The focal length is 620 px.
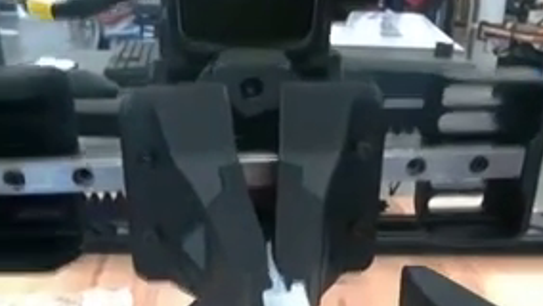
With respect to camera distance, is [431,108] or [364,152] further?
[431,108]

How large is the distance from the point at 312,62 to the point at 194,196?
0.255 feet

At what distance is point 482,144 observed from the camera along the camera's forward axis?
20.3 centimetres

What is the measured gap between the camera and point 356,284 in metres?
0.607

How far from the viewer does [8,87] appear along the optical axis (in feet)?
0.576

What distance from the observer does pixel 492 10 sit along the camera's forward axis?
15.806ft

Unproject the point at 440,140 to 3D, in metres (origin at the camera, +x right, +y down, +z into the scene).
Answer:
(0.055, -0.004, 0.204)

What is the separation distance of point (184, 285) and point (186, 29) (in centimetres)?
8.1

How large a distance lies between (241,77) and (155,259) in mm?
61

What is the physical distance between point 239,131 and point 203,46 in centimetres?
3.2

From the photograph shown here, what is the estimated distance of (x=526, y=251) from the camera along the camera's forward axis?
0.693 meters

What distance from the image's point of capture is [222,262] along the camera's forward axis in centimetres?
13.7

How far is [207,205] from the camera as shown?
0.482ft

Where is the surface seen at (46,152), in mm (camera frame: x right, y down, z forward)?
(-68, 0, 189)

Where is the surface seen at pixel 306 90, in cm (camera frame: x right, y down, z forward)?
(1.0, -1.7, 17.4)

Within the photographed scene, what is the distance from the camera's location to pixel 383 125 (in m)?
0.177

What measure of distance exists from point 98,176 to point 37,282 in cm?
44.8

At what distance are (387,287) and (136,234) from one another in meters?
0.466

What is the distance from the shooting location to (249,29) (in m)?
0.203
